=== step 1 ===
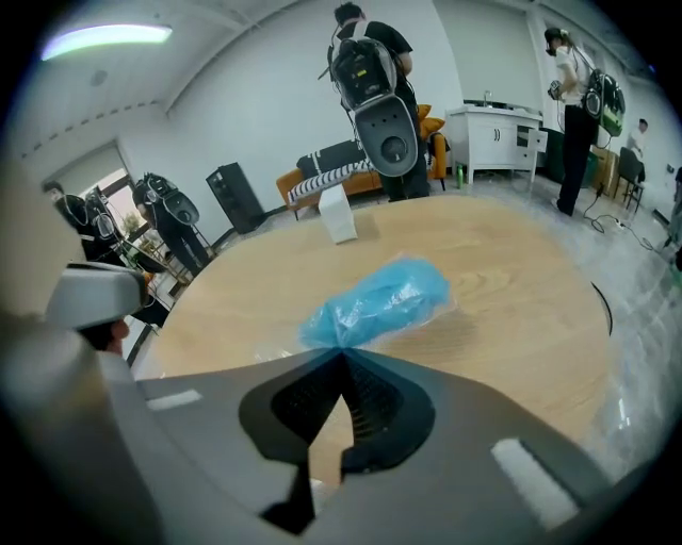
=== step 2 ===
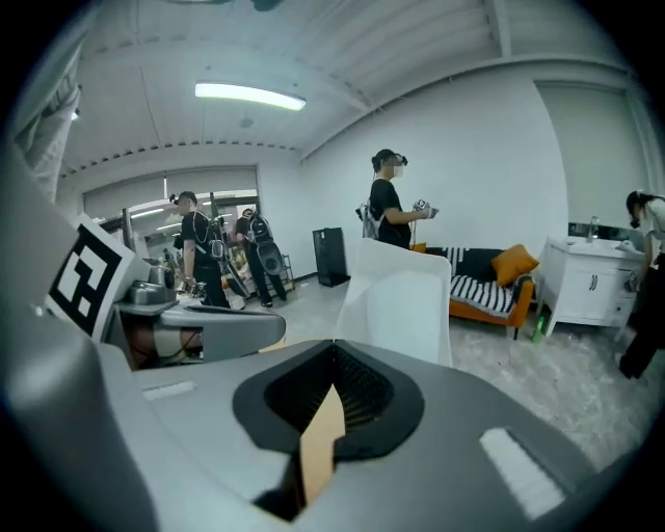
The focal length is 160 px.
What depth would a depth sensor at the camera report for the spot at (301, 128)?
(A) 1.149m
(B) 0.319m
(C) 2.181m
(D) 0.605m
C
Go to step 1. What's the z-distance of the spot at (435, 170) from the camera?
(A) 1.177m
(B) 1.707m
A
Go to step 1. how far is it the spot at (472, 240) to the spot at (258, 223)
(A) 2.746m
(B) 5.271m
A
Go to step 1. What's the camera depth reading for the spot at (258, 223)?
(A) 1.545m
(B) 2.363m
B
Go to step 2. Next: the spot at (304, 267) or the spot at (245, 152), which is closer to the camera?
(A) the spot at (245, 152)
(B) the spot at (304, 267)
A
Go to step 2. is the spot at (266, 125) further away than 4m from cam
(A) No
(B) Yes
A
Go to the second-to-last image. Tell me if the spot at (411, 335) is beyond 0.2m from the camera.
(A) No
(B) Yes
A
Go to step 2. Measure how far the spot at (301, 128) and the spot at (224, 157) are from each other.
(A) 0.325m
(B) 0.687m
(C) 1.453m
C
